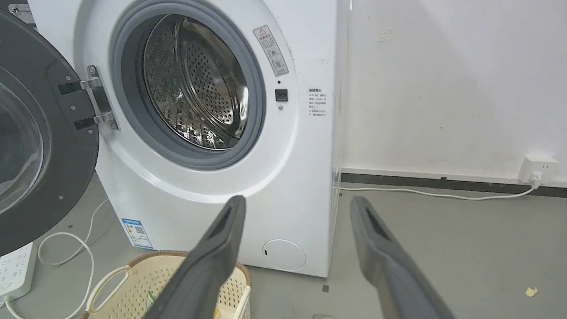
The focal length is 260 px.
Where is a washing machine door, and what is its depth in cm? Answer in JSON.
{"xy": [9, 148], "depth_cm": 44.6}
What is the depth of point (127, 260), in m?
0.800
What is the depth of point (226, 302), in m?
0.601
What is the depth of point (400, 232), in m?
0.850
